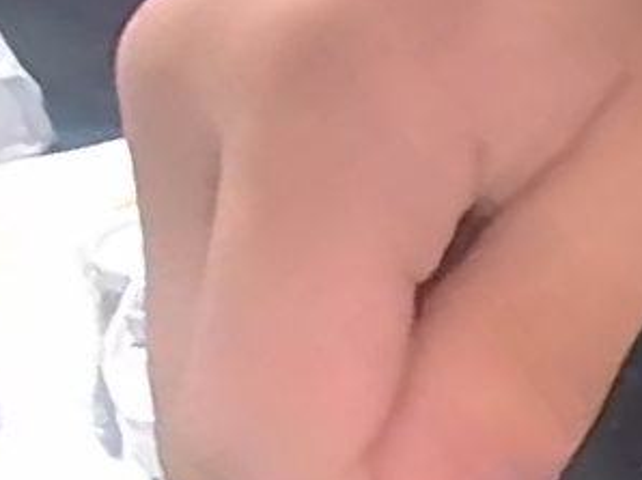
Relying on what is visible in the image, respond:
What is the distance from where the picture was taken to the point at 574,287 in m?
0.120

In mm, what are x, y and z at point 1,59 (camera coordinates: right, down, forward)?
(-96, -54, 368)

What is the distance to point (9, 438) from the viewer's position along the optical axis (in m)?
0.283

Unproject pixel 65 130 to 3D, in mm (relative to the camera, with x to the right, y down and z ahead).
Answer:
(-80, -34, 384)

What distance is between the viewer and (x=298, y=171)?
0.110m

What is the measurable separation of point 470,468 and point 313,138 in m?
0.034

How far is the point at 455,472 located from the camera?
0.112 meters

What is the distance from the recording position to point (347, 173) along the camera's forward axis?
0.361 ft

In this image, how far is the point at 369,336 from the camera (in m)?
0.112

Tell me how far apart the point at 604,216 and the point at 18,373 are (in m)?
0.206

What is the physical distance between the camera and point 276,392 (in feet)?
0.371

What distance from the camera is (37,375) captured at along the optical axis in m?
0.296

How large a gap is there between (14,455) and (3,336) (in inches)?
1.54

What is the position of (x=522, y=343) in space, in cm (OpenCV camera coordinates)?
(1.9, 1.0, 11.8)

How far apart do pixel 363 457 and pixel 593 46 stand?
0.144ft

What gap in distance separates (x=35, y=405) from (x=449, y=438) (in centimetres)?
19.5

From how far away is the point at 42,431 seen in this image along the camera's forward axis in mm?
284
